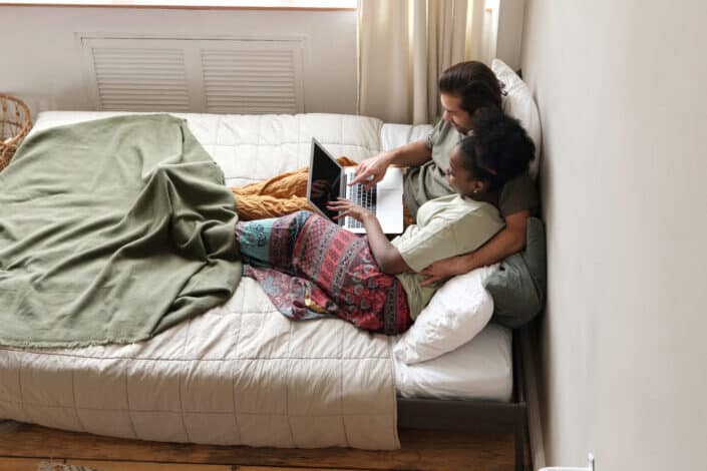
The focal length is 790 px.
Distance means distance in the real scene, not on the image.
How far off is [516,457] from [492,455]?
14cm

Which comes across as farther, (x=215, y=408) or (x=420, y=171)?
(x=420, y=171)

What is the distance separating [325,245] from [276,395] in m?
0.46

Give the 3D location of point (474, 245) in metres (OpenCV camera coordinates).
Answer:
(0.32, 0.03, 2.08)

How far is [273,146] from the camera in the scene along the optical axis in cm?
284

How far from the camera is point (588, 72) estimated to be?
5.03 ft

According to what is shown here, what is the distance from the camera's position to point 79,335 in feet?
6.87

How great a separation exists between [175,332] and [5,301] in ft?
1.58

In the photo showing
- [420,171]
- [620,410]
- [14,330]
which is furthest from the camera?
[420,171]

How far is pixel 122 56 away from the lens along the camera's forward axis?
3.20 meters

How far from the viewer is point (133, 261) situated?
2.29 meters

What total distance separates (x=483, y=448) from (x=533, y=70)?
1.14 m

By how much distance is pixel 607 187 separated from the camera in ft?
4.34

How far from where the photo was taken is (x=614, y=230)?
4.13ft

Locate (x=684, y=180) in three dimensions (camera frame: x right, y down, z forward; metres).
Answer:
(0.37, -0.06, 0.89)

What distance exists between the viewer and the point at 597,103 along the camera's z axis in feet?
4.67

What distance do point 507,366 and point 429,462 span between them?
1.20 ft

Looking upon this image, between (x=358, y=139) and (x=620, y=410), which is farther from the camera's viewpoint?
(x=358, y=139)

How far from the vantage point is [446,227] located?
6.79 ft

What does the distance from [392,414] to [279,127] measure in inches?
51.5

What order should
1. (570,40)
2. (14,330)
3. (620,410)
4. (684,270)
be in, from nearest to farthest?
(684,270)
(620,410)
(570,40)
(14,330)

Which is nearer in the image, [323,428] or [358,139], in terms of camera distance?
[323,428]

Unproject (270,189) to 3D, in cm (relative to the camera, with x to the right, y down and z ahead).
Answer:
(-27, -15, 259)
